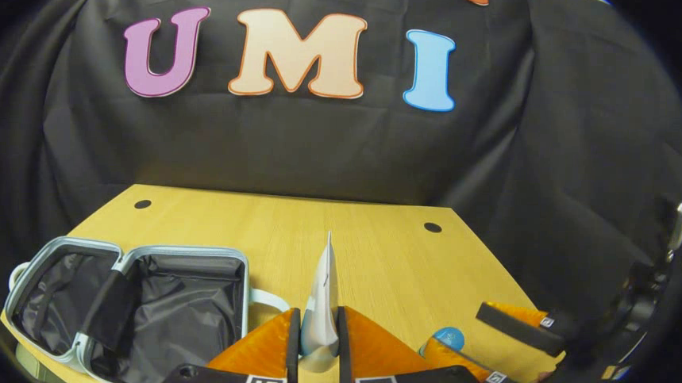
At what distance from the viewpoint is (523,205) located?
0.65 metres

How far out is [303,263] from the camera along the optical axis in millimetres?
466

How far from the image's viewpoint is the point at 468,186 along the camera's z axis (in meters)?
0.72

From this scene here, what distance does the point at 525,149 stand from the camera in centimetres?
62.9

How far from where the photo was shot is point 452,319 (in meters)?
0.36

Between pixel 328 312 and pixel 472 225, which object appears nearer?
pixel 328 312

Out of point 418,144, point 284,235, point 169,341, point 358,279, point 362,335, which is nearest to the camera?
point 362,335

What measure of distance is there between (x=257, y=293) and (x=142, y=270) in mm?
224

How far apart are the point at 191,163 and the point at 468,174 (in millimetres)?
830

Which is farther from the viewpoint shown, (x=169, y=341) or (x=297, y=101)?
(x=297, y=101)

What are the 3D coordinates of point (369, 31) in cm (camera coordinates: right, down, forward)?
(8.2, -47.0, 53.1)

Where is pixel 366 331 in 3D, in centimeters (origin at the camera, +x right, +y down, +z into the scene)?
(1.4, 7.6, 10.5)

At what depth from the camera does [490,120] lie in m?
0.65

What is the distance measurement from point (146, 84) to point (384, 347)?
2.636 ft

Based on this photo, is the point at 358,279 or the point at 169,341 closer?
the point at 169,341

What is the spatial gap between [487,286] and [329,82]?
64.7cm

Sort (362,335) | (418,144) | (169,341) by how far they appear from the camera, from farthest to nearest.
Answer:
(418,144), (169,341), (362,335)

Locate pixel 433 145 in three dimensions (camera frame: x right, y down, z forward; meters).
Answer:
(0.267, -0.151, 0.685)

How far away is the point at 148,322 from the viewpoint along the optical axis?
0.25 metres

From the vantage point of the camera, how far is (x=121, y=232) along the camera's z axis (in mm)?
430

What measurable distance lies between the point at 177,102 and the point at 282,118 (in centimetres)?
30.2

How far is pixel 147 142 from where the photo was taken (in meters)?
0.59

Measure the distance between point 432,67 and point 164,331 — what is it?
0.86 m
